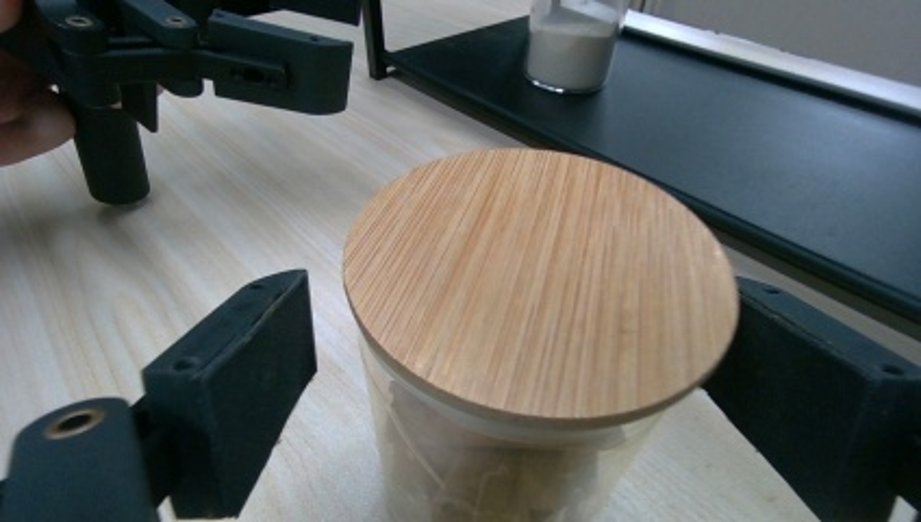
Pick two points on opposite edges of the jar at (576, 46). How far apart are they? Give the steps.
True size: about 6.1 cm
Edge pixels: (528, 46), (613, 46)
Size in the image = 613 - 528 = 85 px
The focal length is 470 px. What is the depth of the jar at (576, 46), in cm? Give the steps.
Depth = focal length * true size / size in the image = 470 * 6.1 / 85 = 33.7 cm
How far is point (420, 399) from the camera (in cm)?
8.5
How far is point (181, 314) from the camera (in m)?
0.204
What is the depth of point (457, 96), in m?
0.359
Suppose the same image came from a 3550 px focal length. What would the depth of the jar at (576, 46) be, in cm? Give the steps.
Depth = focal length * true size / size in the image = 3550 * 6.1 / 85 = 254.8 cm
